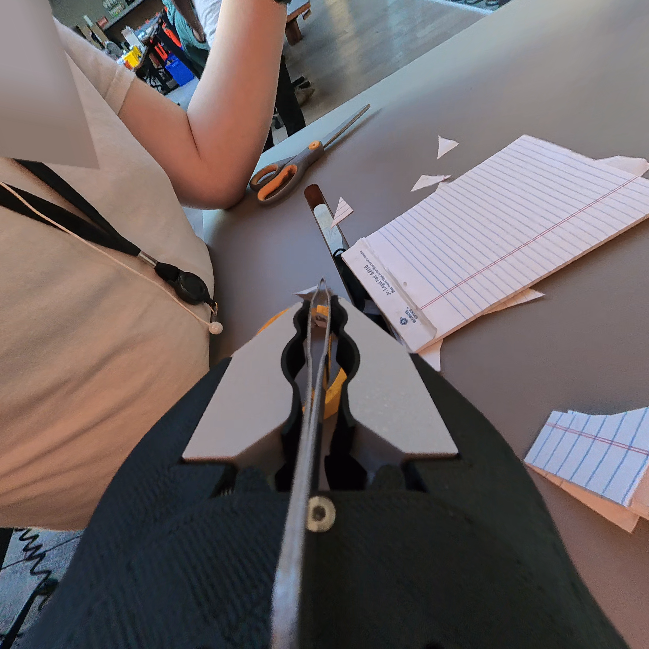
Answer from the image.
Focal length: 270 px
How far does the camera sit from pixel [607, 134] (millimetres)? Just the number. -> 231
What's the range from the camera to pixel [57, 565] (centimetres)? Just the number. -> 100.1
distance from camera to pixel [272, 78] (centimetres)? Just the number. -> 31.8
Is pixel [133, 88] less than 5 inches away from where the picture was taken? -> nope
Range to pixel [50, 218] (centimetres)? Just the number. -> 18.5
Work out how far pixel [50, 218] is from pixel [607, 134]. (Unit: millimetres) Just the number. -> 438
